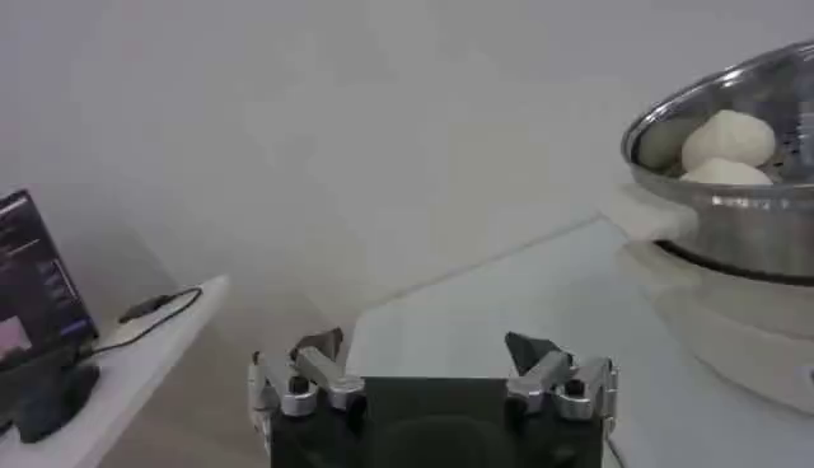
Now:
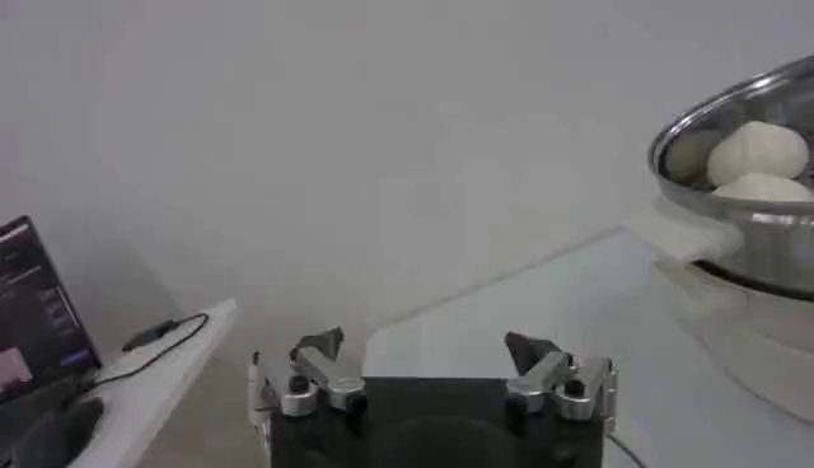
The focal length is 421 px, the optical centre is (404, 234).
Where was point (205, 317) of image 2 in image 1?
[198, 291]
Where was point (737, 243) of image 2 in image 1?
[691, 223]
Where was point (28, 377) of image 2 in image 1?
[28, 345]
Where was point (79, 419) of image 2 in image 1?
[77, 382]
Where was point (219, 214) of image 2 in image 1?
[214, 192]
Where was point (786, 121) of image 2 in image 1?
[755, 111]
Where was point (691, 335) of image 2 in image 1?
[661, 316]
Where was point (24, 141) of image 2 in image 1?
[23, 116]
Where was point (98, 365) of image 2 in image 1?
[95, 335]
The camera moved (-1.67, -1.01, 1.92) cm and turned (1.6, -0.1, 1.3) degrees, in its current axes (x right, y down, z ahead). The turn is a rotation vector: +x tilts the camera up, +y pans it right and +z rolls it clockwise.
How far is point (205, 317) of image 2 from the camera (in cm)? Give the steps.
Same point in image 1: (198, 291)
Lens distortion: small
Without the rotation = (198, 291) rotated by (-1.6, 0.1, -1.3) degrees = (200, 308)
Disparity in y = 308 - 317 = -9 px, too small to triangulate
Estimated depth: about 63.4 cm
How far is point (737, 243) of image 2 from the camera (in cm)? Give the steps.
Same point in image 1: (691, 223)
Lens distortion: small
Without the rotation = (691, 223) rotated by (-1.6, 0.1, -1.3) degrees = (692, 228)
Disparity in x = 692 - 737 = -45 px
Pixels from centre = 692 - 404 = 288 px
Depth = (focal length * move right - pixels from centre * move ahead) / disparity = (421 * (-1.67) - 288 * 1.92) / (-45) = (-703.07 - 552.96) / (-45) = -1256.03 / (-45) = 27.9 cm
